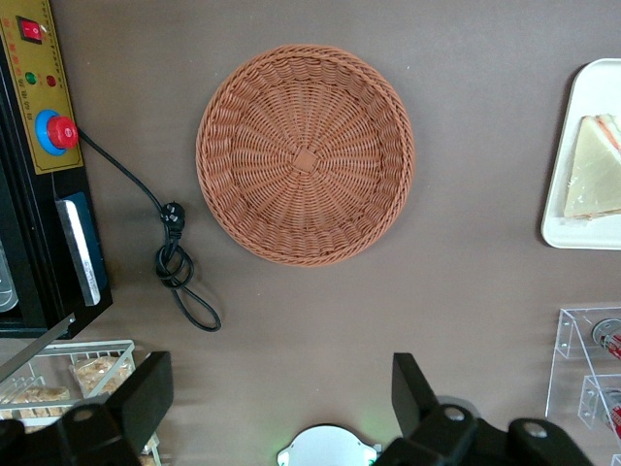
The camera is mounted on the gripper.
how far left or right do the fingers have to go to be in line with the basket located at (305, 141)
Right: 0.003 m.

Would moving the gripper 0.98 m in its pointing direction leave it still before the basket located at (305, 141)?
No.

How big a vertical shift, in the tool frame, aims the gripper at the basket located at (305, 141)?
Up: 0.126 m.

